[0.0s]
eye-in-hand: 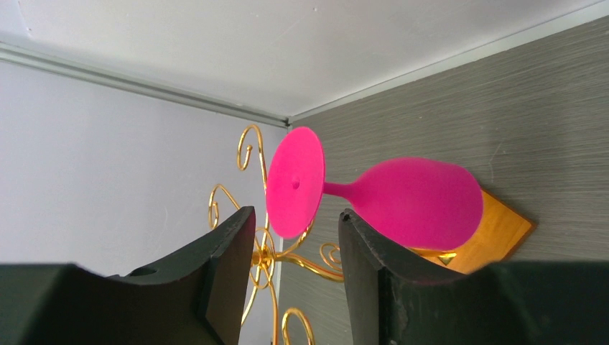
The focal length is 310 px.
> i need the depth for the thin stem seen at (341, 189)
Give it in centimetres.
23.3
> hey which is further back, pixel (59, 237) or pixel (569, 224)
pixel (59, 237)
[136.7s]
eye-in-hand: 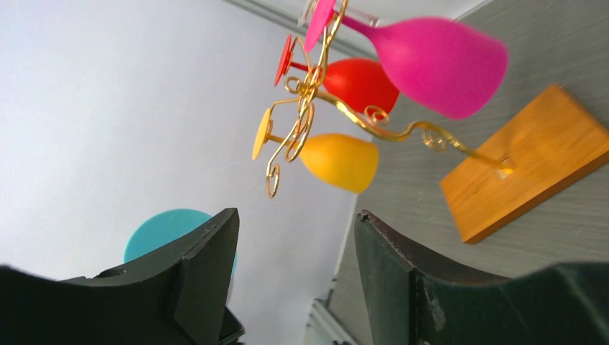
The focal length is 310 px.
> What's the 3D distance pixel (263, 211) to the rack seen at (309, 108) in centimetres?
55.3
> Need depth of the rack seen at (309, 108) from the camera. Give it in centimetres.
33.4
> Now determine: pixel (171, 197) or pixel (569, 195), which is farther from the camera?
pixel (171, 197)
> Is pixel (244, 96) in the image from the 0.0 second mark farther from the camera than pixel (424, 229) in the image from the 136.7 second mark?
yes
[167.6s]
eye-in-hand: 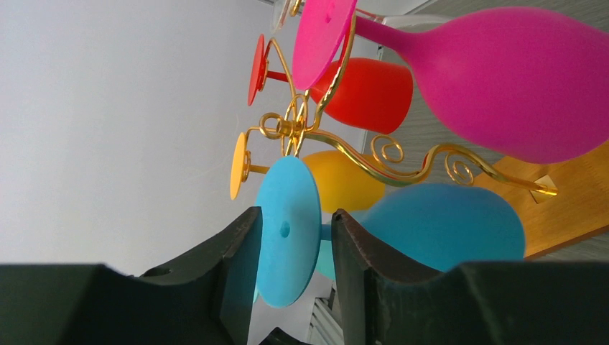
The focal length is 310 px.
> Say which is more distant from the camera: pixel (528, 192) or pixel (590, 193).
pixel (528, 192)
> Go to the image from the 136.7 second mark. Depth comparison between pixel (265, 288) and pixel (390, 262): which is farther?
pixel (265, 288)
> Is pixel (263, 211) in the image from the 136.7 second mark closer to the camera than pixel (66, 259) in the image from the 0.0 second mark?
no
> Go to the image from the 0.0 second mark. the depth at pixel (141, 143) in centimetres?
75.1
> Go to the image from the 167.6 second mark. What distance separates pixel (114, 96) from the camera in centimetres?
63.1
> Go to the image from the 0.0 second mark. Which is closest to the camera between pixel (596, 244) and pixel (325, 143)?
pixel (596, 244)
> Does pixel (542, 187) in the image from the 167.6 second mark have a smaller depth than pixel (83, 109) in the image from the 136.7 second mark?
yes
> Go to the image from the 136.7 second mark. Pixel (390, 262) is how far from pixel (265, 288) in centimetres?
82.7
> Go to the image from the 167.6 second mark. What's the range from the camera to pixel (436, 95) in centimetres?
17.1
